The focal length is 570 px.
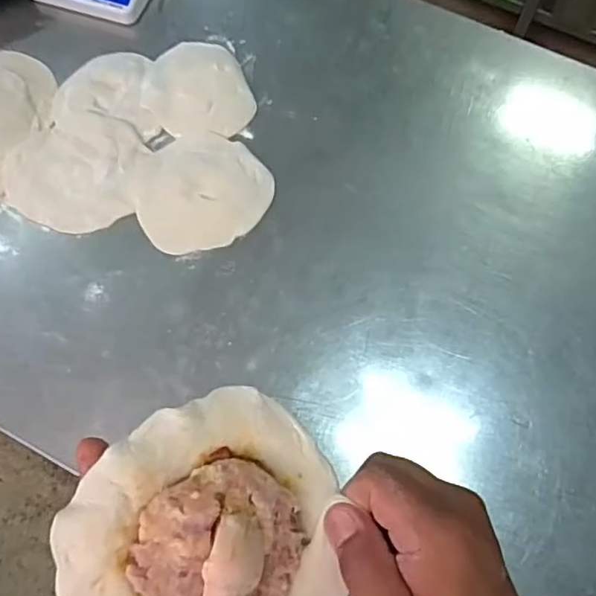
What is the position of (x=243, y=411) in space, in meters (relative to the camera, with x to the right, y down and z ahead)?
(-0.028, 0.059, 0.303)

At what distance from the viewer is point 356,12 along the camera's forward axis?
74.8 centimetres

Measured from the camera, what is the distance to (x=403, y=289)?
606 mm

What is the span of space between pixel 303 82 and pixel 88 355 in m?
0.41

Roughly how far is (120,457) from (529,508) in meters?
0.41

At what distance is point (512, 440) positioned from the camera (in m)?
0.55

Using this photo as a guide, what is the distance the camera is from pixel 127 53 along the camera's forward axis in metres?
0.71

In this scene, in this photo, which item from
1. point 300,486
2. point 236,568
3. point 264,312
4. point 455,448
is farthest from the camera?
point 264,312

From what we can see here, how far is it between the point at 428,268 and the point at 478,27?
0.36 meters

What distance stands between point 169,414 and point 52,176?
0.47 meters

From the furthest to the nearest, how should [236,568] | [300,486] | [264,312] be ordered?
[264,312]
[300,486]
[236,568]

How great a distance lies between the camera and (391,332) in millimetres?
595

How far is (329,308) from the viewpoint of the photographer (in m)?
0.61

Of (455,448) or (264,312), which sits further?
(264,312)

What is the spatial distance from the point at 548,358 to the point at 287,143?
381mm

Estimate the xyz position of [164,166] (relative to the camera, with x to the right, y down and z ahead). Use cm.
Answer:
(-15.3, -15.2, 66.0)

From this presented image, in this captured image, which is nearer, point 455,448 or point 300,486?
point 300,486

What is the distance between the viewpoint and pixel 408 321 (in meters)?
0.60

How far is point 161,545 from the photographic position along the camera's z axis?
10.68 inches

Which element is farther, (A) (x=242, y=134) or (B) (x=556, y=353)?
(A) (x=242, y=134)

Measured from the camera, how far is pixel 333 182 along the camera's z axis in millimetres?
650

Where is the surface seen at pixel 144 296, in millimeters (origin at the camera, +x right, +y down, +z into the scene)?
(-161, -2, 614)

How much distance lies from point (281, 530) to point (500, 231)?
458 millimetres
